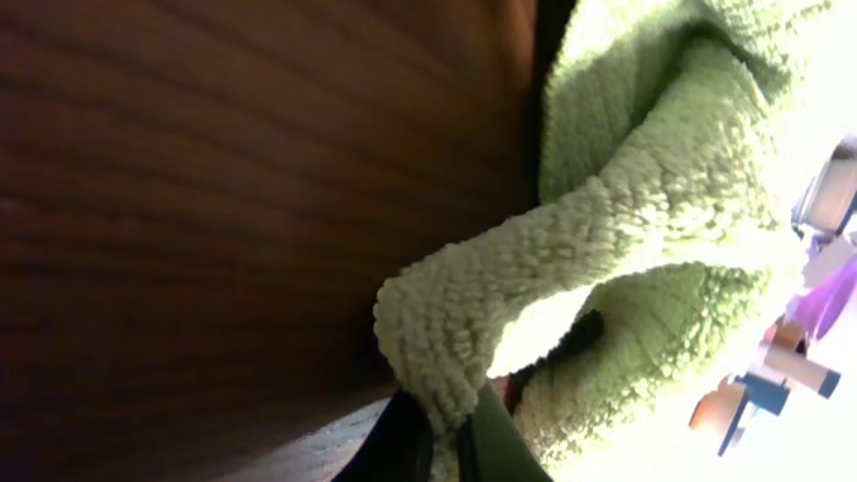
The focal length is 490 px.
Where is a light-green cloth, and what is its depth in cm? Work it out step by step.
Location: (691, 137)
Edges: (543, 145), (787, 298)
Apparent size = √((787 - 543)² + (298 - 145)²) = 288 px
Real size ≈ 5.9 cm
Distance from the camera = focal length · real size / apparent size = 490 · 5.9 / 288 = 10.0 cm
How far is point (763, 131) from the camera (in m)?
0.100
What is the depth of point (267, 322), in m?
0.066
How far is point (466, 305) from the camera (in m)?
0.079
